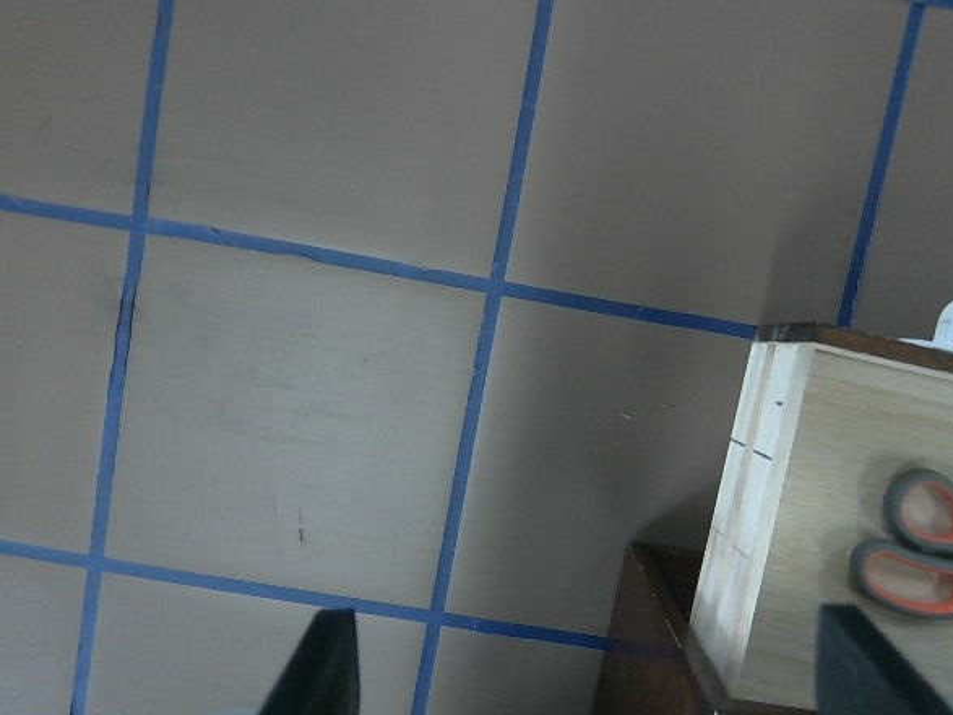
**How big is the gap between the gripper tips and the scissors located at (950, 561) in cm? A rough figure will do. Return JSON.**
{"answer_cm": 33}

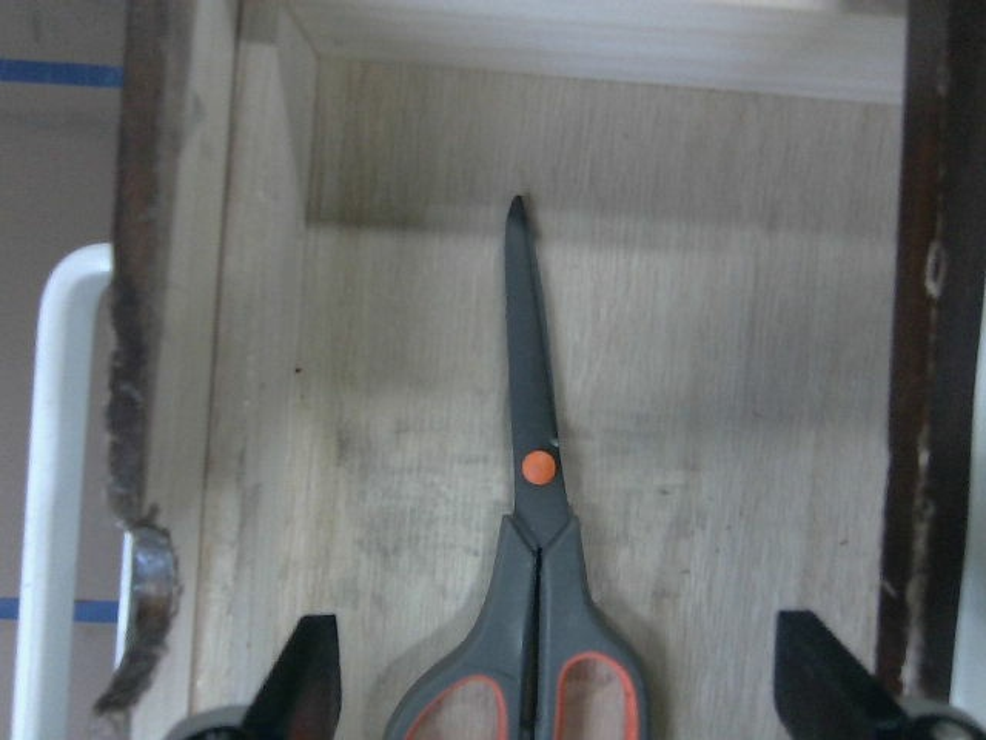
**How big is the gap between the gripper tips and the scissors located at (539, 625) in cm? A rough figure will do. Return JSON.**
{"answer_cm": 5}

